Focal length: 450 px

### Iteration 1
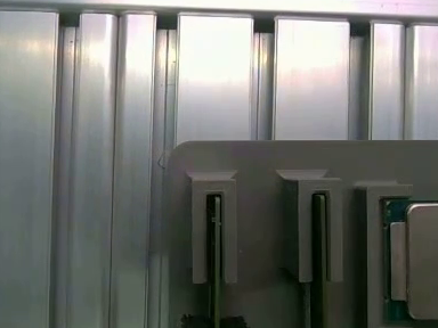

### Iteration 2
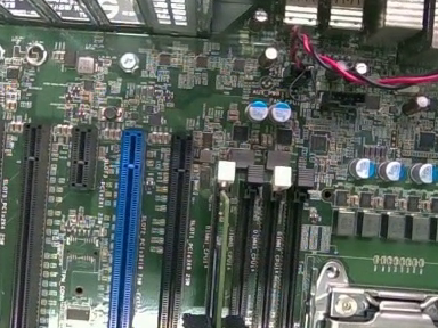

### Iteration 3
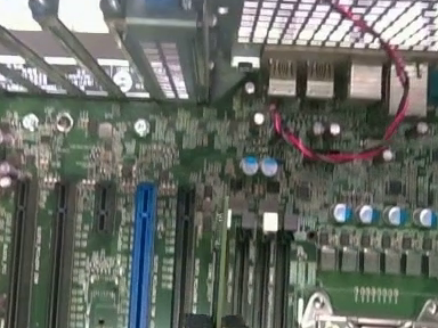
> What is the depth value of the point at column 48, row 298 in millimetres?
Around 219 mm
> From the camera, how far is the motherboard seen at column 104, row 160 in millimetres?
Around 230 mm
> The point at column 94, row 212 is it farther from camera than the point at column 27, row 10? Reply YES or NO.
YES
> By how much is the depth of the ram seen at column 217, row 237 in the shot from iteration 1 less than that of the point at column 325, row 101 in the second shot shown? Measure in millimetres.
45 mm
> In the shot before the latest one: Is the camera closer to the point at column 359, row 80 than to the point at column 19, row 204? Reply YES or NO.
YES
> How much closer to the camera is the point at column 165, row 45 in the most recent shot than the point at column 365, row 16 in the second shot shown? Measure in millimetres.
44 mm
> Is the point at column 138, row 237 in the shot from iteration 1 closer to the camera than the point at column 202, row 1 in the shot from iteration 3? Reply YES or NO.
NO
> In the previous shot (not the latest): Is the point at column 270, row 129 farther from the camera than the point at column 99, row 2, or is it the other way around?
The point at column 270, row 129
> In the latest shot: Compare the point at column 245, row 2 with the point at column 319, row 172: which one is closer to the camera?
The point at column 245, row 2
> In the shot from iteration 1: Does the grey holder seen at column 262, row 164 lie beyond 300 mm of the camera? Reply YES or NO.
NO
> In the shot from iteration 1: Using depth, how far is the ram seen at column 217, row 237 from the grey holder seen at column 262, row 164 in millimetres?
Around 40 mm
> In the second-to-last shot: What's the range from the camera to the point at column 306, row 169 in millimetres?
Around 179 mm
